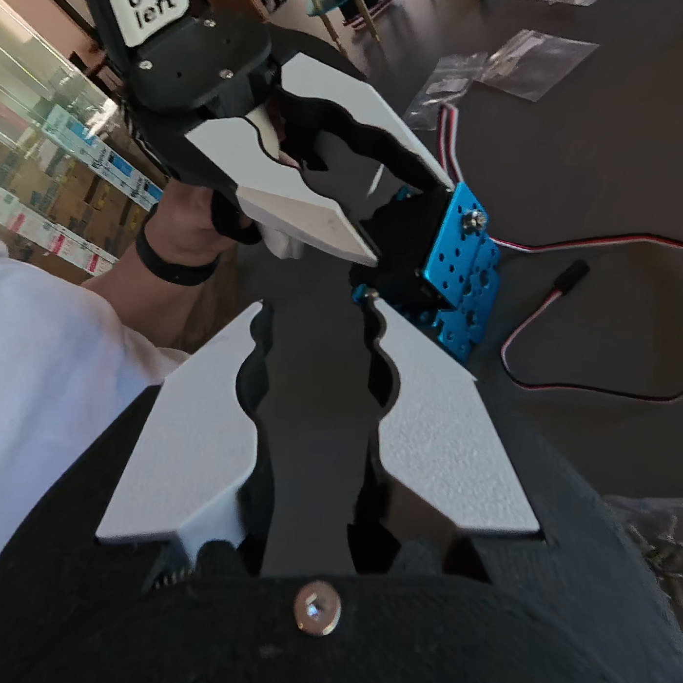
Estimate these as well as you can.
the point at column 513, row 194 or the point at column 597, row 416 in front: point at column 597, row 416
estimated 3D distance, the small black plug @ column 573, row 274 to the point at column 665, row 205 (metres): 0.05
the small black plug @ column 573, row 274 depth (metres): 0.17
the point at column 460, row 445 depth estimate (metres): 0.08
